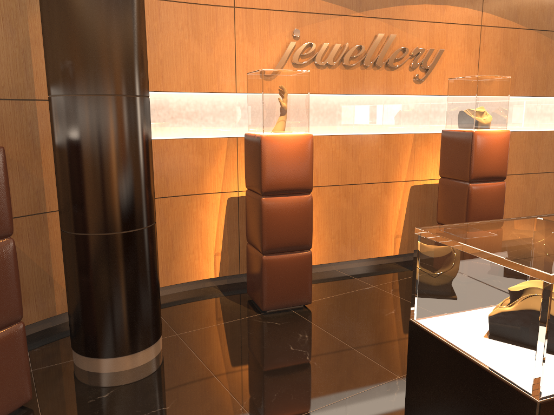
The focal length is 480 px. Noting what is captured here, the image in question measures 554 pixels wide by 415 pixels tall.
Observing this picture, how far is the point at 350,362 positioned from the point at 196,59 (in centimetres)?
282

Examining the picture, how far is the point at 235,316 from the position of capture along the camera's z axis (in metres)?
4.00

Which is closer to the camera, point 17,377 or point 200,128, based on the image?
point 17,377

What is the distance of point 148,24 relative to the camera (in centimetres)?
397

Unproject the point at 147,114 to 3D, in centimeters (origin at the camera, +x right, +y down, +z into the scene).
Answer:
(-83, -60, 310)

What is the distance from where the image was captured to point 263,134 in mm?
3771

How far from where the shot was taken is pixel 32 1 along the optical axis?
3.38 meters

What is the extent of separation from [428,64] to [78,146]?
12.3ft

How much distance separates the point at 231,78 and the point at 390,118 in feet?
5.74

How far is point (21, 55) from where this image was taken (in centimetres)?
337

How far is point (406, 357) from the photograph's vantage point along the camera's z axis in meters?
3.31

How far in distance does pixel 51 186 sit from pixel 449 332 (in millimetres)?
3081

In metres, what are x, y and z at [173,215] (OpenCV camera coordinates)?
(-0.94, 0.07, 4.35)

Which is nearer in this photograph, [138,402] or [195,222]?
[138,402]

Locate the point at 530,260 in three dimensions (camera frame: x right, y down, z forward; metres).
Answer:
(0.75, 0.16, 1.42)

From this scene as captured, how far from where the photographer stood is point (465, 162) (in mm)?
4568

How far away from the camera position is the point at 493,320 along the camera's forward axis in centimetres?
149

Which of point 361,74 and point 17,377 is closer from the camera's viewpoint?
point 17,377

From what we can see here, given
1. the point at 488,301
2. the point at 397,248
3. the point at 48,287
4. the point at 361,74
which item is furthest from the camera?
the point at 397,248

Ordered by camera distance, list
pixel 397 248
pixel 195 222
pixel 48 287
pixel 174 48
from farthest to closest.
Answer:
pixel 397 248 → pixel 195 222 → pixel 174 48 → pixel 48 287

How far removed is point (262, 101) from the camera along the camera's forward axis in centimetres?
373

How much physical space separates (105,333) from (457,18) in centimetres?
461

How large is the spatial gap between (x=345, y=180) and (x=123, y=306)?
2705 millimetres
